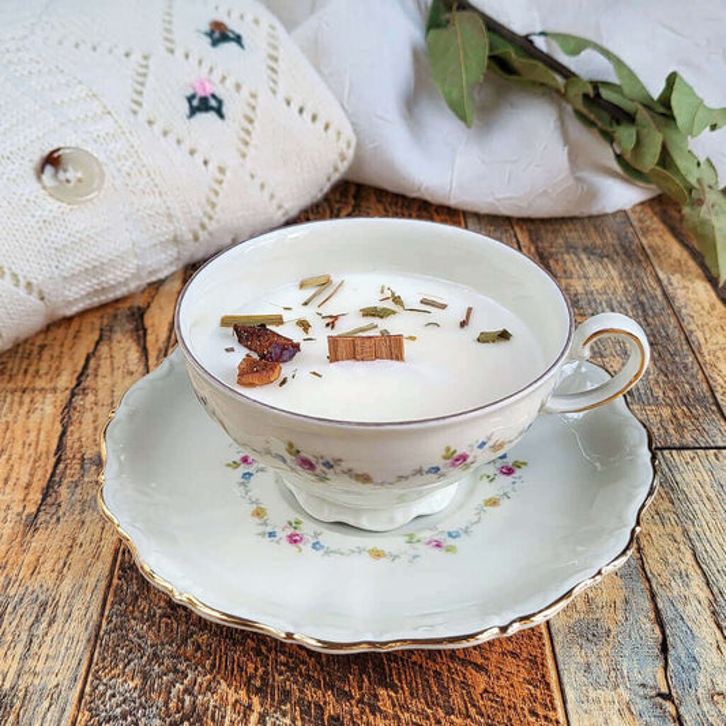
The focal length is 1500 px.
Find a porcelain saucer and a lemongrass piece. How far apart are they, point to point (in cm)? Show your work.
Porcelain saucer: at (365, 572), depth ≈ 37.6 cm
Lemongrass piece: at (251, 320), depth ≈ 41.2 cm
Difference across the image ≈ 7.1 cm
Depth difference = 41.2 - 37.6 = 3.6 cm
Total distance = sqrt(difference across the image^2 + depth difference^2) = sqrt(7.1^2 + 3.6^2) = 8.0 cm
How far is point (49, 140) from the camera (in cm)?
48.4
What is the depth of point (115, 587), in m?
0.391
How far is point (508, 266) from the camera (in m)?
0.423
